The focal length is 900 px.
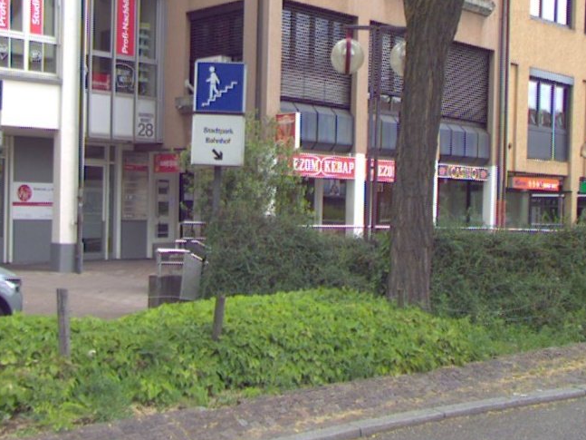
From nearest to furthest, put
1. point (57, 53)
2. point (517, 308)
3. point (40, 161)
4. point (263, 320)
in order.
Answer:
point (263, 320) → point (517, 308) → point (57, 53) → point (40, 161)

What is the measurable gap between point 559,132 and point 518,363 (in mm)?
23848

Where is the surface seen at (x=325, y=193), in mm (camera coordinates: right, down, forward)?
(885, -738, 26366)

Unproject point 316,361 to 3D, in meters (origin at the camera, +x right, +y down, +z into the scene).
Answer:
(0.18, 1.15, 7.66)

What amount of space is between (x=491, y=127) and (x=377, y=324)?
20.8 meters

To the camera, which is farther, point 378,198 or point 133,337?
point 378,198

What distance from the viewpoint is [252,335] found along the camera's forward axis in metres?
7.79

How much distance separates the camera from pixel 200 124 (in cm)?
1309

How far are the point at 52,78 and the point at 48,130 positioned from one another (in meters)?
1.64

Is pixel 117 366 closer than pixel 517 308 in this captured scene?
Yes

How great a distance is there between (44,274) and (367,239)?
864cm

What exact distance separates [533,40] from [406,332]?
76.5 feet

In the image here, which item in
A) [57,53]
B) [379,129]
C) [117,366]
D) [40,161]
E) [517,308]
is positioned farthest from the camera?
[40,161]

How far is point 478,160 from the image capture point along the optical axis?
93.9 feet

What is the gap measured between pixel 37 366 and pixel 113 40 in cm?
1698

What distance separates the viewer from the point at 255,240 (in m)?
12.5

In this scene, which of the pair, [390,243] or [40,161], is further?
[40,161]

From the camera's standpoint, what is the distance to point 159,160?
23848mm

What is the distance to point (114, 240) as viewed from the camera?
79.0 ft

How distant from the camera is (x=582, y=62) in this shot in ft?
106

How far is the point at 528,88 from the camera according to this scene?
96.9 feet

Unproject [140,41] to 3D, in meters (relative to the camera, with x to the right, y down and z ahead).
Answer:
(-3.96, -4.43, 22.92)

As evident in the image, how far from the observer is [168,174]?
2551 cm
